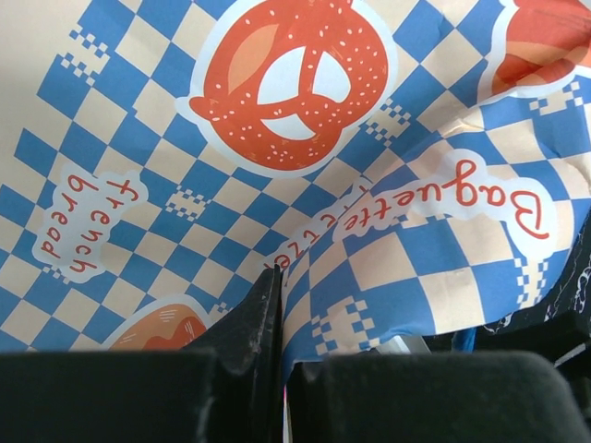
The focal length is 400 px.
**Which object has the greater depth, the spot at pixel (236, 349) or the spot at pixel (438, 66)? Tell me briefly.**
The spot at pixel (438, 66) sits farther back.

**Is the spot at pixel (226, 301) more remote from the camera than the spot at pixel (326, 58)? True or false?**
true

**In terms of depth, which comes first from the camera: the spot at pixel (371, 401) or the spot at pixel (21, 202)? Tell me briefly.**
Going with the spot at pixel (371, 401).

